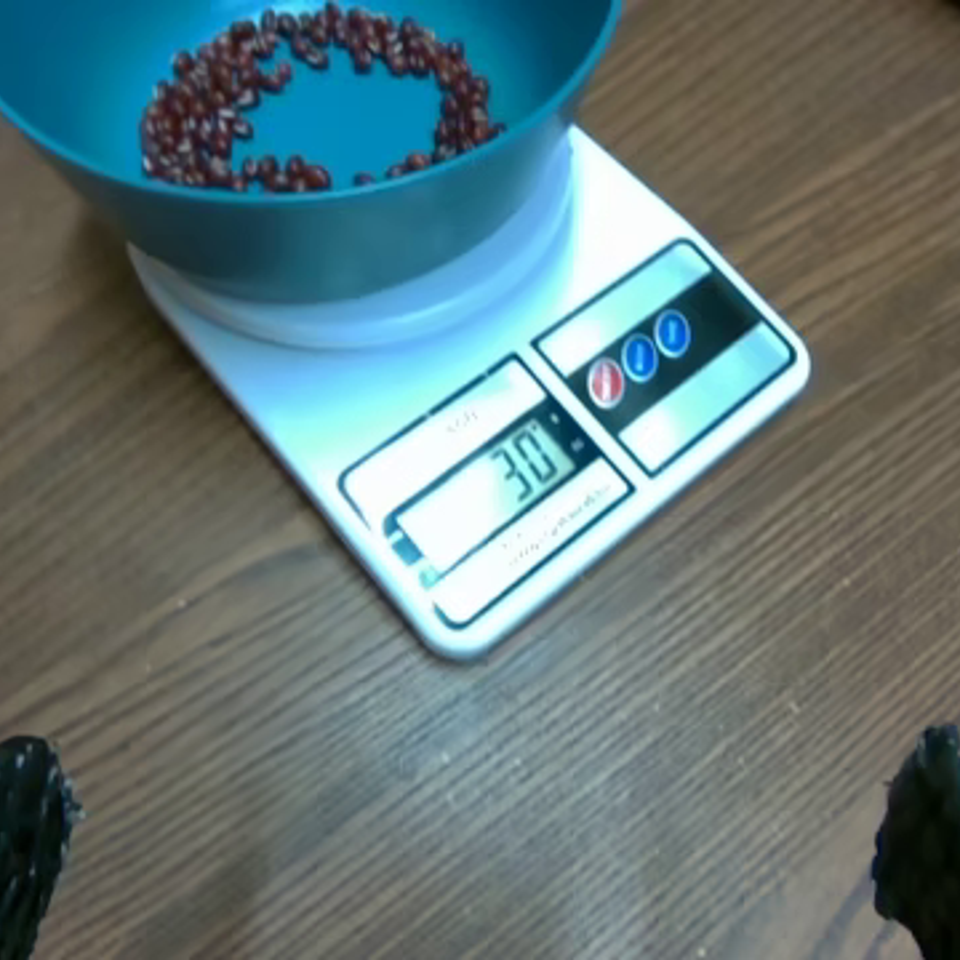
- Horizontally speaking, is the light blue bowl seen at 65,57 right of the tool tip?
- No.
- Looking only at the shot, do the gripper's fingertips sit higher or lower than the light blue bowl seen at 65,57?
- Lower.
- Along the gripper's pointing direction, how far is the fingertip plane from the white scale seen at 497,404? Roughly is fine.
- 17 centimeters.
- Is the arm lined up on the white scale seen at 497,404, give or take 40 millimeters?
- Yes.
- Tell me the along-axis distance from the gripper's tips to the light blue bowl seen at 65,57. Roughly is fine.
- 19 centimeters.
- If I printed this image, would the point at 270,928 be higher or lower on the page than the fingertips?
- Lower.
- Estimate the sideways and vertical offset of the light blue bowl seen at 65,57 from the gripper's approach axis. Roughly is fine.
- Left: 12 centimeters, then up: 7 centimeters.
